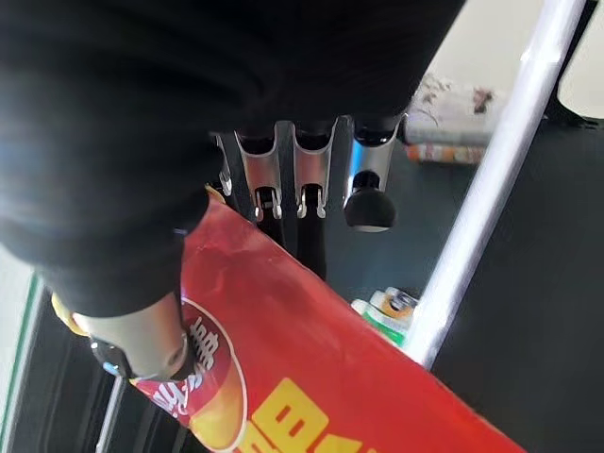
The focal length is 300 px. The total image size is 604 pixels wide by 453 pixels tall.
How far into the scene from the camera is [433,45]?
0.210ft

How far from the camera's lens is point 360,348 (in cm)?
10.8

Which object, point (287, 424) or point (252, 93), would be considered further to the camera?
point (287, 424)

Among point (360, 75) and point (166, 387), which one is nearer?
point (360, 75)

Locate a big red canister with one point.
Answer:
(312, 367)

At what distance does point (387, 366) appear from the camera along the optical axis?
4.28 inches

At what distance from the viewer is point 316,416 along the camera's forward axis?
0.10 m

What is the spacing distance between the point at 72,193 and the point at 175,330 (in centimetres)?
4.9

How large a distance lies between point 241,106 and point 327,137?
0.07m

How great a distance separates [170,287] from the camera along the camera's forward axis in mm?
79

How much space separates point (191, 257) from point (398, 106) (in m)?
0.08

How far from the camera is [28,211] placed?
55 mm

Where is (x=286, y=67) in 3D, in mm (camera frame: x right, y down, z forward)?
(0, -36, 62)

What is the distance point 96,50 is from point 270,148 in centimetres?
9.9

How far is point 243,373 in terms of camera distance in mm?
103

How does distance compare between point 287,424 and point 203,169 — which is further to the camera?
point 287,424

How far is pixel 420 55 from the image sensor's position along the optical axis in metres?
0.06

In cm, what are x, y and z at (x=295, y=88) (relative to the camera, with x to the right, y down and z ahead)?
(0.2, -3.4, 6.6)
